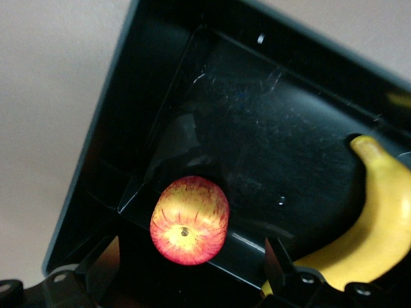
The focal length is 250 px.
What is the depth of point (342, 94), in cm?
20.8
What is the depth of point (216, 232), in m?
0.20
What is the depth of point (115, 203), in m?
0.27
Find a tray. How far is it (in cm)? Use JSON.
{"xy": [275, 127], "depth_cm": 23.2}
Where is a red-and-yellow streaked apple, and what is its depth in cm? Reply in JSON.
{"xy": [189, 221], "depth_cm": 19.8}
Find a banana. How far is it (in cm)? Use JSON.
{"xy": [380, 224], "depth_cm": 20.7}
